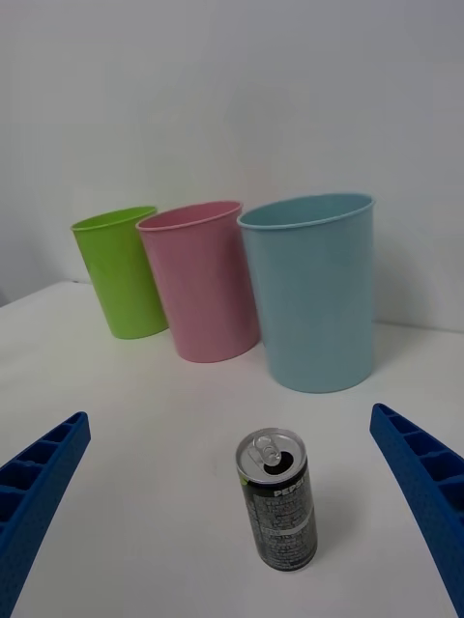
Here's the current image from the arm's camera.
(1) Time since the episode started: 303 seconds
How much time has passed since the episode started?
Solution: 303 seconds
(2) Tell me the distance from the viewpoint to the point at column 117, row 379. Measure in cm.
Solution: 60.6
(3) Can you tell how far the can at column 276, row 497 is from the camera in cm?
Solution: 26.2
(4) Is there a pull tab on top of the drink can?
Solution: Yes, there is.
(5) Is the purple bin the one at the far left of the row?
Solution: No, the far-left bin is green.
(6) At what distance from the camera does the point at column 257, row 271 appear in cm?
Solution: 44.9
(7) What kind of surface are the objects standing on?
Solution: A plain white surface
